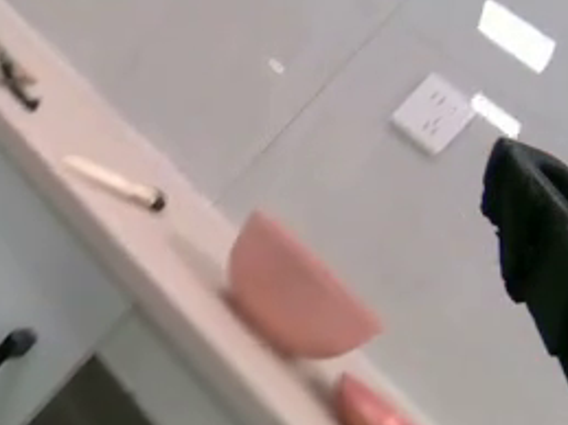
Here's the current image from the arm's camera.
Please determine whether point 439,171 is closer to the camera than point 231,316. (yes/no)
no
how far apart point 189,318 and point 119,31
I need it in mm.
860 mm
How far does point 514,5 lie from the point of view of this shot (mm)?
1045 mm
